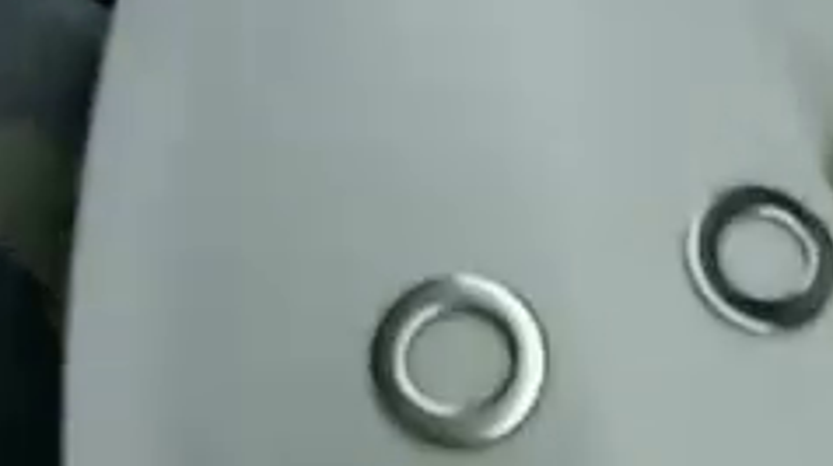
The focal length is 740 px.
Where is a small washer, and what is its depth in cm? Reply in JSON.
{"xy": [439, 422], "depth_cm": 14.4}
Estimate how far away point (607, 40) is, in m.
0.196
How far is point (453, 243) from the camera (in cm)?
16.6
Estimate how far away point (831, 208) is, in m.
0.165
